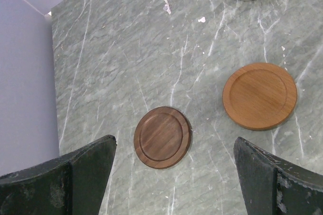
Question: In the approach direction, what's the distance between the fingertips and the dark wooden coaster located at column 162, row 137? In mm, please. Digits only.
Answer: 80

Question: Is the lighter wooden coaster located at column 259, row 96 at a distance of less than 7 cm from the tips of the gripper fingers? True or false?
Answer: False.

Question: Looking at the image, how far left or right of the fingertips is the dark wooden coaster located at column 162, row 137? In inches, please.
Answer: left: 0.9

